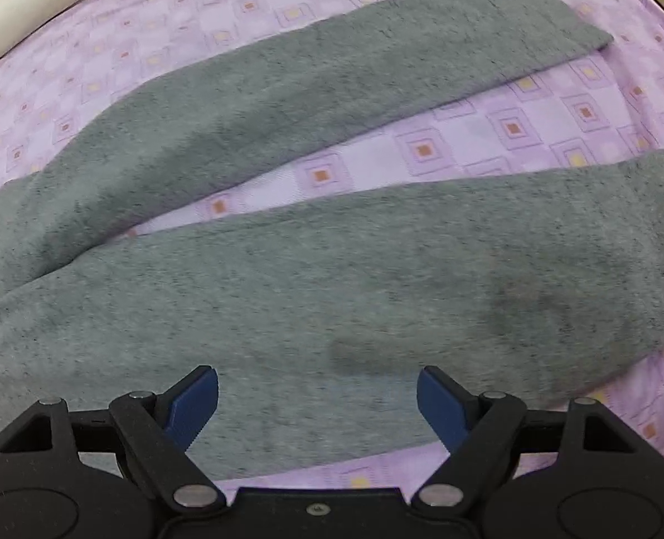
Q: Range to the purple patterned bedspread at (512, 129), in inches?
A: 11.4
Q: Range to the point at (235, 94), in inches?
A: 12.8
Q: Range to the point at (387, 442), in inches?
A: 8.7
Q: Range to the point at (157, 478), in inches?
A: 2.5
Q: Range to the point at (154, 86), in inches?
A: 13.1
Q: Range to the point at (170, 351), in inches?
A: 9.8
